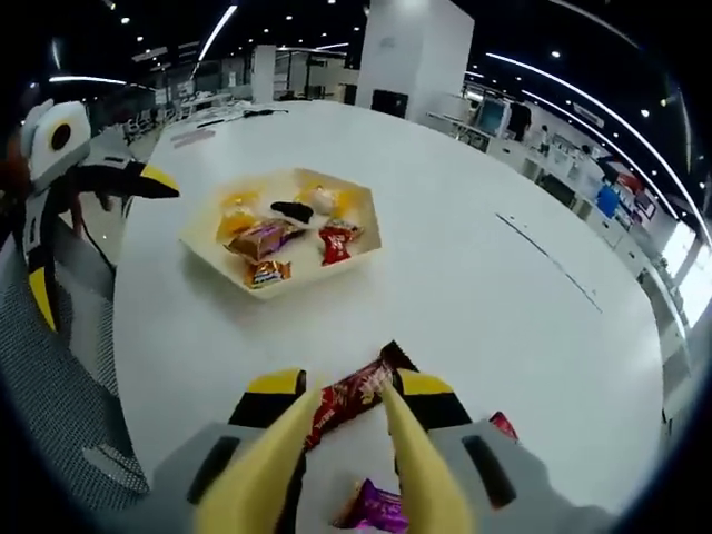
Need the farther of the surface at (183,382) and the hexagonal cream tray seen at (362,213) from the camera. Of the surface at (183,382) and the hexagonal cream tray seen at (362,213), the more remote from the camera is the hexagonal cream tray seen at (362,213).
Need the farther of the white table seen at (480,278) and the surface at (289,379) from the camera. Of the white table seen at (480,278) and the surface at (289,379), the more remote from the camera is the white table seen at (480,278).
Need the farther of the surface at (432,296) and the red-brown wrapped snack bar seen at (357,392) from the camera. Of the surface at (432,296) and the red-brown wrapped snack bar seen at (357,392), the more remote from the camera is the surface at (432,296).
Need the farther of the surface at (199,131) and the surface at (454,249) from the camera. Of the surface at (199,131) and the surface at (454,249), the more remote from the camera is the surface at (199,131).
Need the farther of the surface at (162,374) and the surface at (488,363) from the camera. Of the surface at (162,374) and the surface at (488,363), the more remote from the camera is the surface at (488,363).
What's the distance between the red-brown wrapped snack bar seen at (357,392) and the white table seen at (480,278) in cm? The red-brown wrapped snack bar seen at (357,392) and the white table seen at (480,278) sit about 19.3 centimetres from each other.
